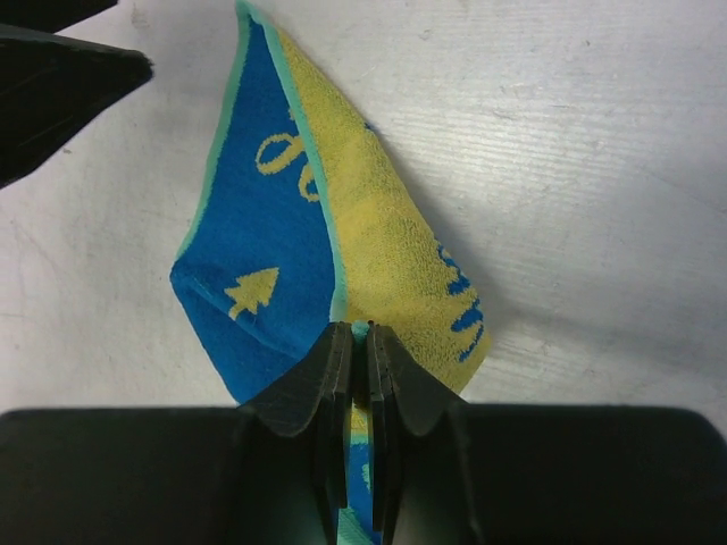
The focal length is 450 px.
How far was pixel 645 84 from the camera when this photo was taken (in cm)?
16.2

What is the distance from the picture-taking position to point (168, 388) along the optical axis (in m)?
0.335

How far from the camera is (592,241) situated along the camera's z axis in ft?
0.588

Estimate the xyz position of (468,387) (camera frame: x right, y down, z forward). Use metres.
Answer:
(0.052, 0.056, 0.215)

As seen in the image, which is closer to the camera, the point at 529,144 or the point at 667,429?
the point at 667,429

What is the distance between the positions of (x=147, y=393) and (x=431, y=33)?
32.3cm

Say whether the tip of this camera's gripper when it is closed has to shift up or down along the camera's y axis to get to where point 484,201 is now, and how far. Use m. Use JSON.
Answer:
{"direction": "up", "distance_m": 0.050}

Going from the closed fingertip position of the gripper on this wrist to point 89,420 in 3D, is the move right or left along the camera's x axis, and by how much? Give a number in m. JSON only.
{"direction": "left", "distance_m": 0.017}

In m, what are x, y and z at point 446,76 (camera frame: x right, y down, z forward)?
(0.038, -0.086, 0.197)

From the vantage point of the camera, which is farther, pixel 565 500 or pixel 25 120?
pixel 25 120

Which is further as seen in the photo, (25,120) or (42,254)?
(42,254)

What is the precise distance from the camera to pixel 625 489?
0.029m

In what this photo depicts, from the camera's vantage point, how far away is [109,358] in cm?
37.0

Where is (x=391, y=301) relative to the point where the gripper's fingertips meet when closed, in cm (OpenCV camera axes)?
(1.5, -0.7, 2.8)

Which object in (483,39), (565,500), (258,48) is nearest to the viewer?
(565,500)

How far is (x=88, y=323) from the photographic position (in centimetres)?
37.7

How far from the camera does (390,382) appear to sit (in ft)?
0.297

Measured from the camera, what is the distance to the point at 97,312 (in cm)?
36.8

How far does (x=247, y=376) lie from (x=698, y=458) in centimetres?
25.6

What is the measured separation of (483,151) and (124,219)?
26.6 cm

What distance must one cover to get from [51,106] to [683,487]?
23.1cm

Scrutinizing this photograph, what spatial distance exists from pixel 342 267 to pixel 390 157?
0.064 metres

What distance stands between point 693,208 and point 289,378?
15.9 centimetres

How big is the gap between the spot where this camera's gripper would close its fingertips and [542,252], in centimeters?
9.3

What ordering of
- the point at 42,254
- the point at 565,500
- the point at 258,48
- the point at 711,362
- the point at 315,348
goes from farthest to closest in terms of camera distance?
the point at 42,254, the point at 258,48, the point at 711,362, the point at 315,348, the point at 565,500

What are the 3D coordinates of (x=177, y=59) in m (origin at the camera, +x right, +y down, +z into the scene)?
(-0.115, -0.132, 0.277)

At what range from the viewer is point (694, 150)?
6.24 inches
